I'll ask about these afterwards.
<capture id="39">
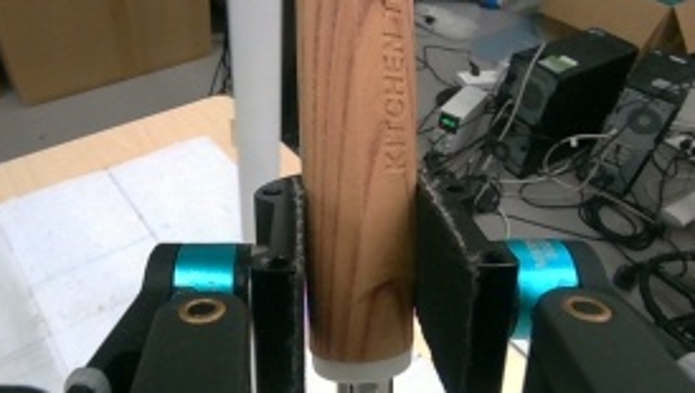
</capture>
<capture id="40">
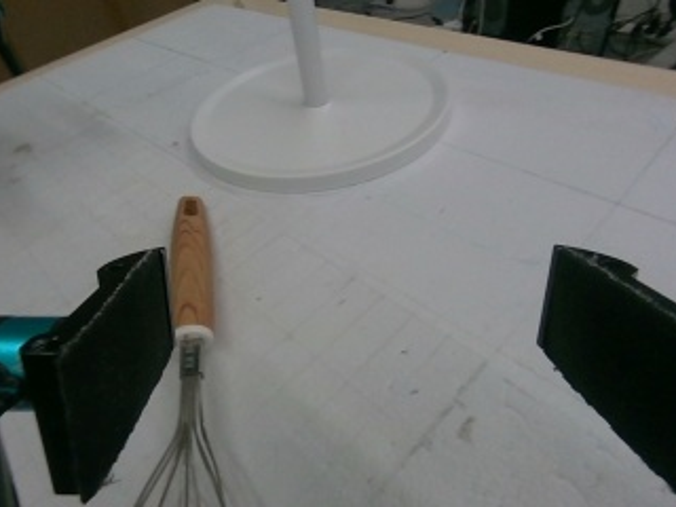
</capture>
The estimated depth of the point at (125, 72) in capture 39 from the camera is 1.90m.
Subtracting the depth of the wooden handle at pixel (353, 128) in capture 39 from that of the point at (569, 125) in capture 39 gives 1.61m.
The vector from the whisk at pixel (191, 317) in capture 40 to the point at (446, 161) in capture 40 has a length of 0.19m.
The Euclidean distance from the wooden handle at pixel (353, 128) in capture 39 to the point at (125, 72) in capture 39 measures 2.02m.
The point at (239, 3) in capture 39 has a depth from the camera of 0.19m.
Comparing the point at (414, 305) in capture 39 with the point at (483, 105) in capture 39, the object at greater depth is the point at (483, 105) in capture 39.
